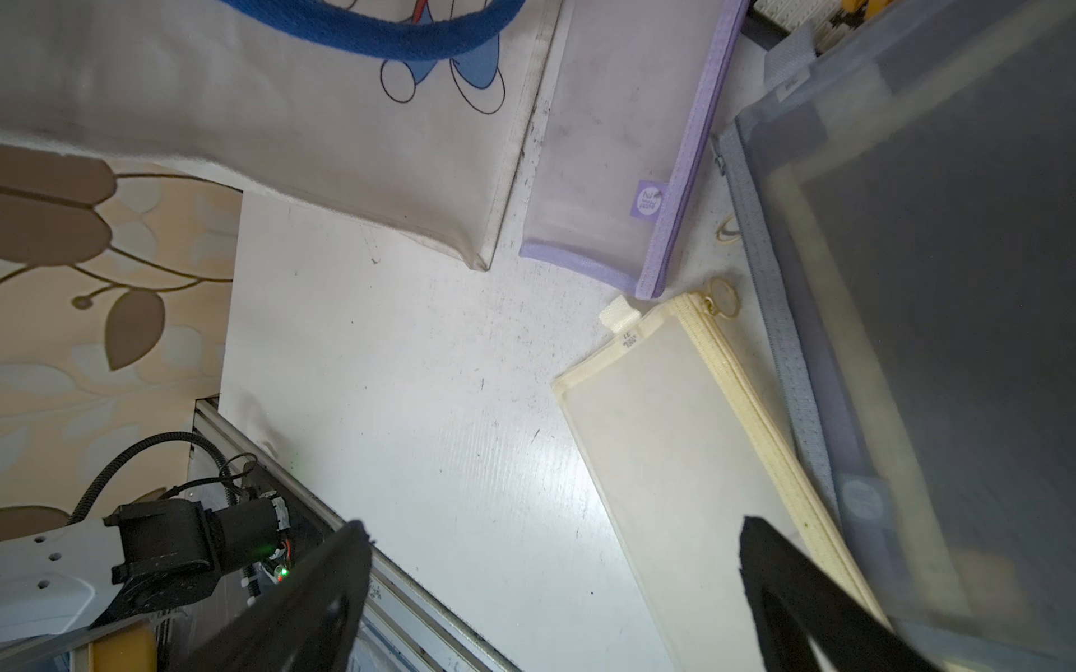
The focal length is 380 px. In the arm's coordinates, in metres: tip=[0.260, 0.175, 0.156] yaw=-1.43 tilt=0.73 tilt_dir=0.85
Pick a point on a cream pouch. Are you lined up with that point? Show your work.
Cream pouch: at (671, 442)
Where the gripper would land if it went straight down: (675, 437)
Offset right in the picture: about -0.003 m
Offset up in the picture: about -0.003 m
Picture right, in the arm's axes = (cos(yaw), sin(yaw)) = (cos(-1.43), sin(-1.43)) = (0.140, -0.990)
Picture up, in the arm's axes = (-sin(yaw), cos(yaw)) = (0.990, 0.140)
Move = offset right * picture right + offset up * picture up = -0.003 * (0.140, -0.990) + (-0.003) * (0.990, 0.140) = (-0.003, 0.003) m
Target = tip + move = (0.260, 0.175) + (-0.003, 0.003) = (0.257, 0.178) m
Length of the move = sqrt((-0.003)^2 + 0.003^2) = 0.004 m
Lined up (within 0.02 m)? 0.004 < 0.02, so yes
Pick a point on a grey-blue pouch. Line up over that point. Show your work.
Grey-blue pouch: at (931, 290)
Where the gripper would land if it went straight down: (675, 437)
Offset right in the picture: about 0.102 m
Offset up in the picture: about 0.067 m
Picture right, in the arm's axes = (cos(yaw), sin(yaw)) = (cos(-1.43), sin(-1.43)) = (0.140, -0.990)
Picture up, in the arm's axes = (-sin(yaw), cos(yaw)) = (0.990, 0.140)
Move = offset right * picture right + offset up * picture up = 0.102 * (0.140, -0.990) + 0.067 * (0.990, 0.140) = (0.081, -0.092) m
Target = tip + move = (0.260, 0.175) + (0.081, -0.092) = (0.341, 0.083) m
Length of the move = sqrt(0.081^2 + (-0.092)^2) = 0.123 m
Lined up already (within 0.02 m)? 0.123 >= 0.02, so no
